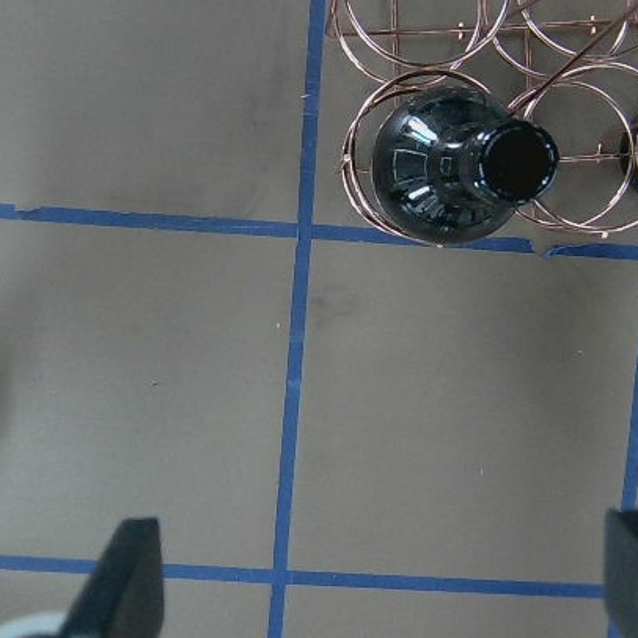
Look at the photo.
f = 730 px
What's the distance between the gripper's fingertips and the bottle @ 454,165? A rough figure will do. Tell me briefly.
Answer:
It measures 0.16 m.
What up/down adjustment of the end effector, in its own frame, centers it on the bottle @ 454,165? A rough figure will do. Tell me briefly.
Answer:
You'd move 0.08 m up.
